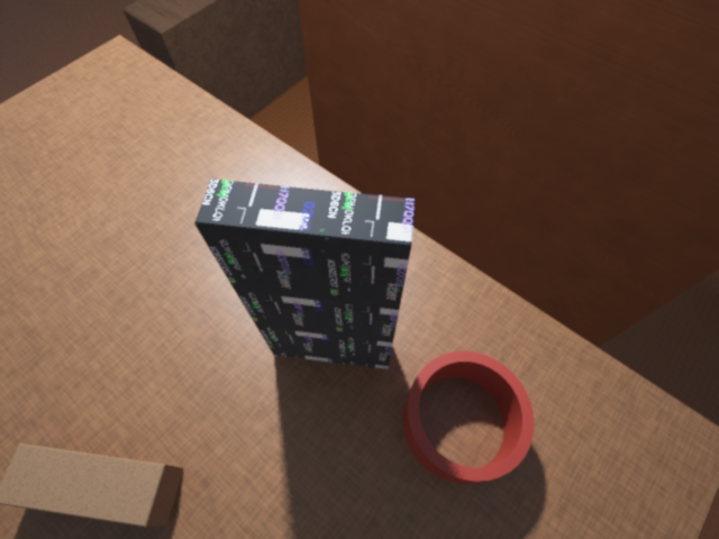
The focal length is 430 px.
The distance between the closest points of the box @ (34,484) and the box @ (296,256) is 11.2 cm.
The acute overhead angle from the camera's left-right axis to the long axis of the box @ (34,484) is 7°.
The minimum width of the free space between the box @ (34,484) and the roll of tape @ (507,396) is 18.0 cm.
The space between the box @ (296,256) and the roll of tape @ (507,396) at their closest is 2.6 cm.
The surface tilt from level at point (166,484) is 90°.
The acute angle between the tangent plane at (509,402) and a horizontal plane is 90°.
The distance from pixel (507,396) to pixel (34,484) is 35.4 cm.
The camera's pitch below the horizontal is 62°.
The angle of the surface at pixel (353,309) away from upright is 0°.
